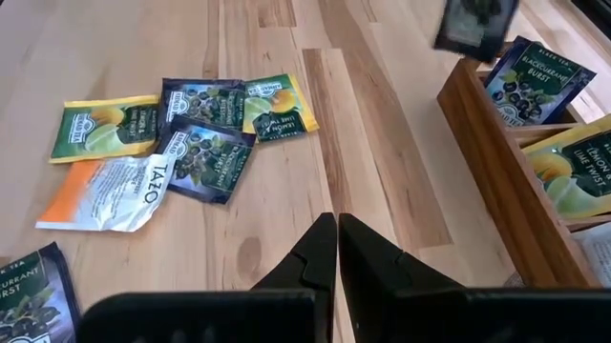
- Compare the yellow-green tea sachet at (279, 117) with the wooden tray: which one is closer to the camera? Answer in a sentence.
- In the depth comparison of the yellow-green tea sachet at (279, 117) and the wooden tray, the closer one is the wooden tray.
